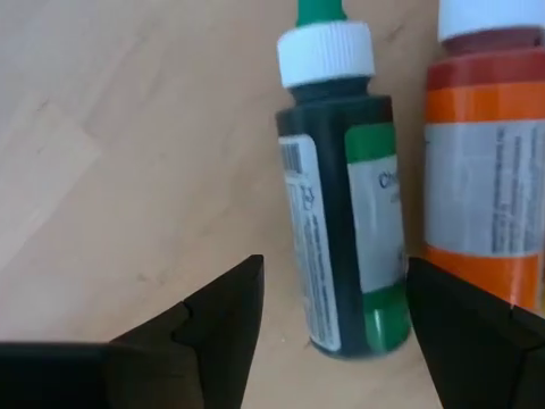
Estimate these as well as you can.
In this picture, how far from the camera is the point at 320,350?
11.4 centimeters.
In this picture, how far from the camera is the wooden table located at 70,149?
14.1 centimeters.
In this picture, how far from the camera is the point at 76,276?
15.2 centimeters.
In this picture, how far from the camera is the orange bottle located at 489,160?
9.3 centimeters.
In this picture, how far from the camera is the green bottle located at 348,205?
9.7 centimeters.
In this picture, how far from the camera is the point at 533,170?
9.3 centimeters.
